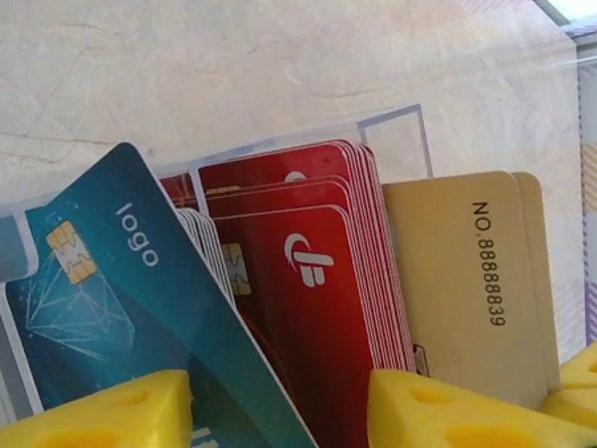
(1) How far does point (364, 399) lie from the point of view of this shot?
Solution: Along the camera's viewing axis, point (364, 399) is 99 millimeters out.
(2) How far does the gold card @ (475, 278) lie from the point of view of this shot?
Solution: Along the camera's viewing axis, the gold card @ (475, 278) is 104 millimeters out.
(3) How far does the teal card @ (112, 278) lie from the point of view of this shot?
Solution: Along the camera's viewing axis, the teal card @ (112, 278) is 93 millimeters out.
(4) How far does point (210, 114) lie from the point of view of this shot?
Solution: Along the camera's viewing axis, point (210, 114) is 197 millimeters out.
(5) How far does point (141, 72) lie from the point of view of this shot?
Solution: Along the camera's viewing axis, point (141, 72) is 174 millimeters out.
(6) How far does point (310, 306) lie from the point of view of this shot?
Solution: Along the camera's viewing axis, point (310, 306) is 100 millimeters out.
